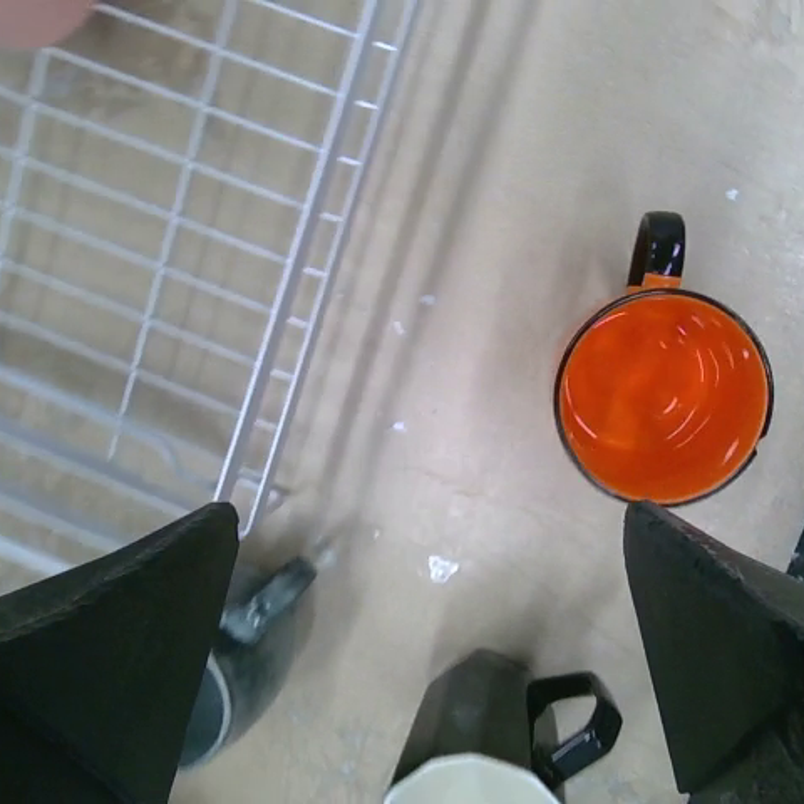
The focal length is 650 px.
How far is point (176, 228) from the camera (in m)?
0.361
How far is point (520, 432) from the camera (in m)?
0.357
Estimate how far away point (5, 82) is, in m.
0.358
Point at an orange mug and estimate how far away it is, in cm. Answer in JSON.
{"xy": [664, 399], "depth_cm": 33.9}
